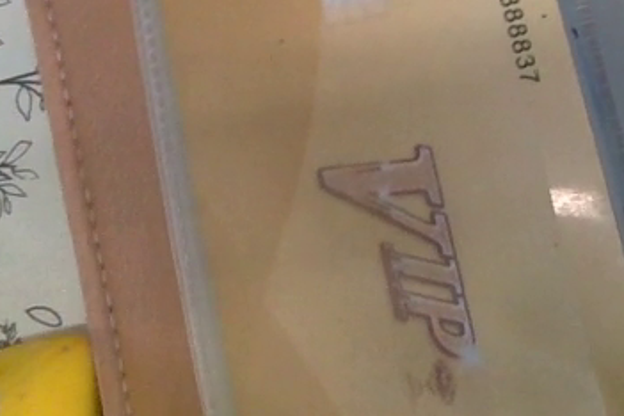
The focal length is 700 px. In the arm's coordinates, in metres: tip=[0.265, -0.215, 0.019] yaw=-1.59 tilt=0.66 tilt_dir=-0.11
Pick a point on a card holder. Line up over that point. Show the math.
Card holder: pixel (80, 217)
Going straight down, the gripper lands at: (426, 364)
Error right in the picture ≈ -0.048 m
Error up in the picture ≈ 0.020 m
Picture right, in the arm's axes = (cos(yaw), sin(yaw)) = (cos(-1.59), sin(-1.59)) = (-0.019, -1.000)
Picture up, in the arm's axes = (-sin(yaw), cos(yaw)) = (1.000, -0.019)
Move = error right × picture right + error up × picture up = -0.048 × (-0.019, -1.000) + 0.020 × (1.000, -0.019) = (0.021, 0.048) m
New position = tip + move = (0.265, -0.215) + (0.021, 0.048) = (0.286, -0.167) m
Distance to move = √(0.021² + 0.048²) = 0.052 m
Lined up before moving (within 0.02 m)? 0.052 ≥ 0.02, so no
